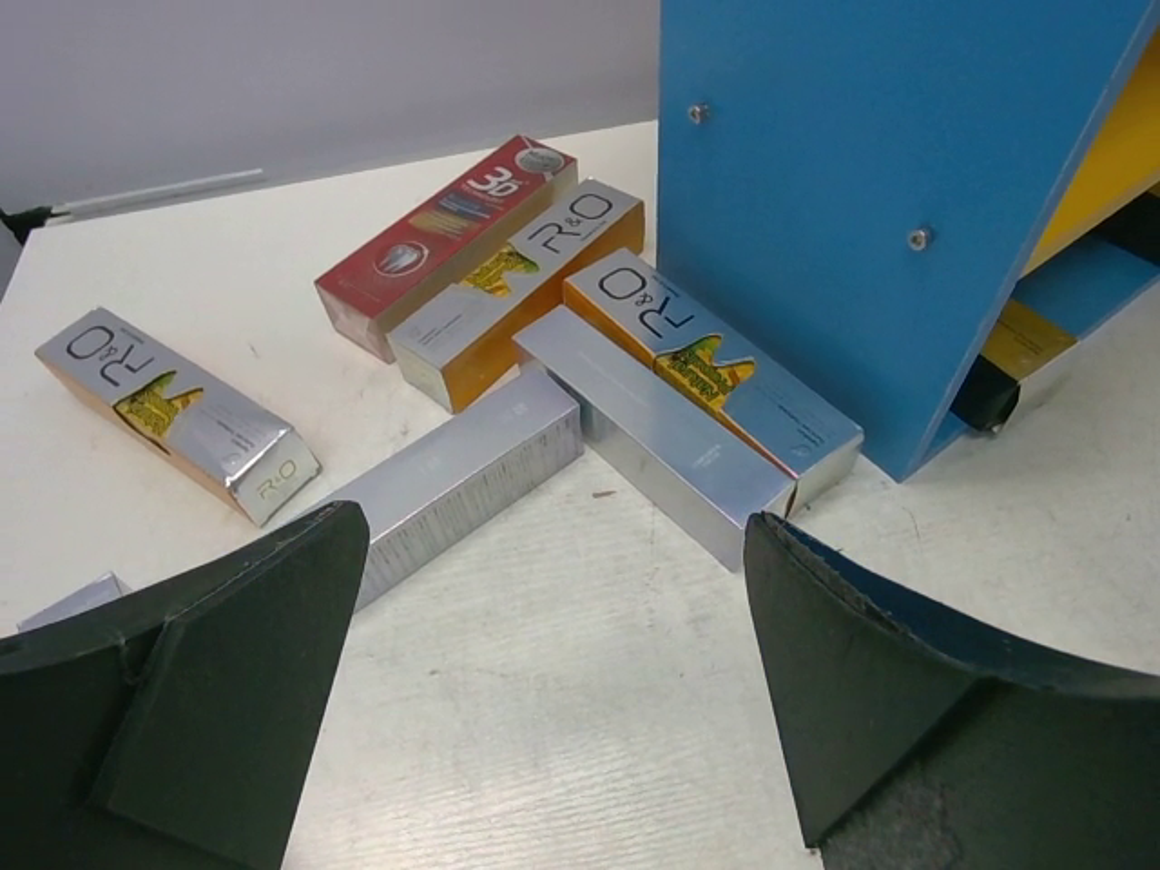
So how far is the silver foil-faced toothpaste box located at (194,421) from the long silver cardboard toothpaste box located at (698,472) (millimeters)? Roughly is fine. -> Estimated: 267 mm.
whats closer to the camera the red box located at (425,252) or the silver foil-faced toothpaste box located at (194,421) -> The silver foil-faced toothpaste box is the nearer one.
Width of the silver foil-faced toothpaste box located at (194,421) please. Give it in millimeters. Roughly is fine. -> It measures about 50 mm.
